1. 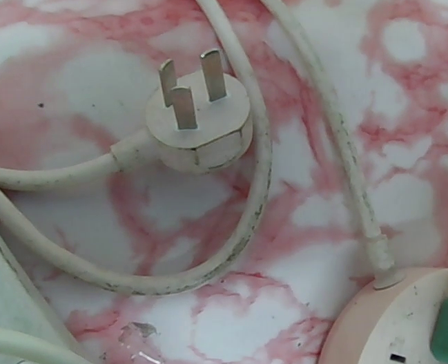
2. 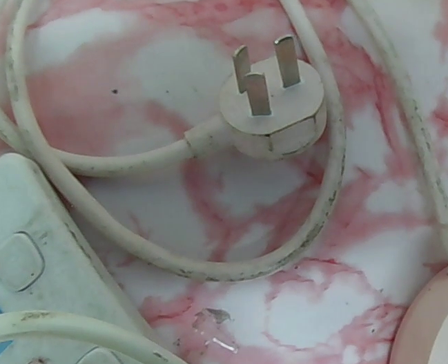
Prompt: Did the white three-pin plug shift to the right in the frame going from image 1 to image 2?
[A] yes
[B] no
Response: [A] yes

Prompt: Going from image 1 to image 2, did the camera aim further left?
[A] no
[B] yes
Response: [B] yes

